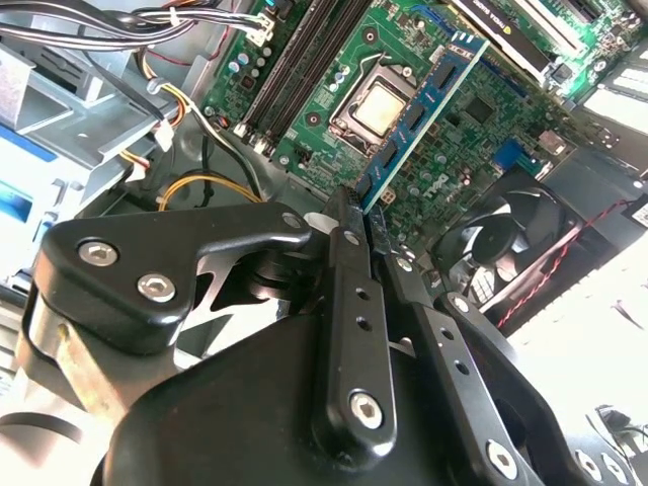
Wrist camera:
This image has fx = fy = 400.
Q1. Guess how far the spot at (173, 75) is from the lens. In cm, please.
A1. Depth: 32.3cm.

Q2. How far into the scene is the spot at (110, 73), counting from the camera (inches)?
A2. It's about 9.8in away.

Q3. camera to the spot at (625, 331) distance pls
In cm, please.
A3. 44.9cm from the camera.

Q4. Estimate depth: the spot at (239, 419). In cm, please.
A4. Approximately 6.3cm.

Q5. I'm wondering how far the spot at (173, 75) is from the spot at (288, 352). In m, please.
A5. Roughly 0.311m in a straight line.

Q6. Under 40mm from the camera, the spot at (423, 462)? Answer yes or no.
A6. no

